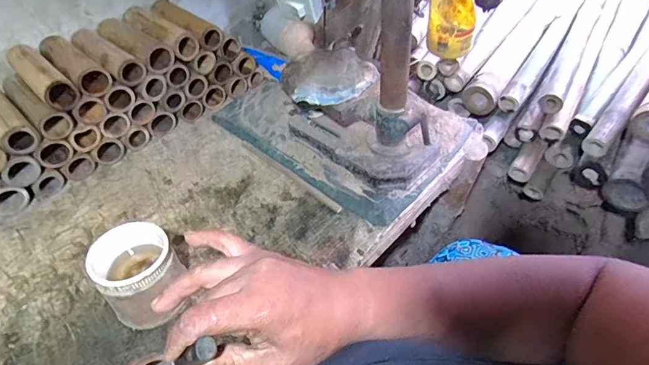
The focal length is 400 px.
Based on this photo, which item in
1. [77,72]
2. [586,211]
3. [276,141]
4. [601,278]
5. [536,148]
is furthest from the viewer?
[586,211]

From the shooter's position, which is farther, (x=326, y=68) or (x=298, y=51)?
(x=298, y=51)

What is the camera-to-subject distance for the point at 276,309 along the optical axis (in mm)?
259

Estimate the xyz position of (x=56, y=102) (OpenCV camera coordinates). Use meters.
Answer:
(-0.446, -0.134, 0.685)

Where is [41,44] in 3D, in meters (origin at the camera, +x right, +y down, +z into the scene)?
(-0.518, -0.253, 0.752)

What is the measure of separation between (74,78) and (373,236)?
571mm

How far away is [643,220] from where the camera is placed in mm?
919

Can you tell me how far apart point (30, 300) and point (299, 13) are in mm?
569

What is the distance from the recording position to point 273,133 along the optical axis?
0.85 metres

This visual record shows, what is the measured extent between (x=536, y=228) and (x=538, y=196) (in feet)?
0.62

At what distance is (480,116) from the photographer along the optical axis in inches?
37.52

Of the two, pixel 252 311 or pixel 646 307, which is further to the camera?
pixel 646 307

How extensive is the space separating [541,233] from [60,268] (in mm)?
1097

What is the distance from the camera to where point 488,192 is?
3.532ft

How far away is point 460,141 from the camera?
2.600 feet

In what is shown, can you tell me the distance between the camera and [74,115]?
710 millimetres

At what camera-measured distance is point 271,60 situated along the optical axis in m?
0.99

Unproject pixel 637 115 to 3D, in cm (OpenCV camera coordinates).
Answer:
(61.1, -13.0, 76.9)

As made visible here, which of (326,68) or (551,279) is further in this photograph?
(326,68)

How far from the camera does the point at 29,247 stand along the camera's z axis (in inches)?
26.75

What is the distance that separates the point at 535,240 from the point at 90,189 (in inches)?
42.65

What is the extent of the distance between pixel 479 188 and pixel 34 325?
97.3 cm

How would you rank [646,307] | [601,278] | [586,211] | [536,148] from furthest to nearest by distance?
[586,211] > [536,148] > [601,278] > [646,307]
